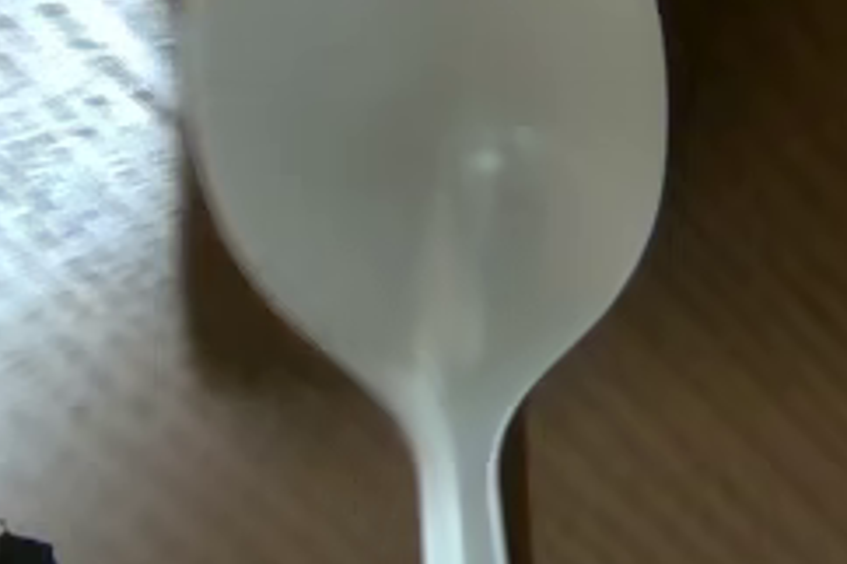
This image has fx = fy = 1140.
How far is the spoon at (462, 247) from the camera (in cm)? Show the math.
Physical size ≈ 3.6 cm
Opposite edges: (262, 288), (656, 209)
Size in pixels = √((656 - 262)² + (288 - 209)²) = 402 px
Depth = focal length × physical size / size in pixels = 1140 × 3.6 / 402 = 10.2 cm
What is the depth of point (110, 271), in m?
0.109
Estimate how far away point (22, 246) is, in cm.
10.7
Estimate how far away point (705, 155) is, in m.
0.105
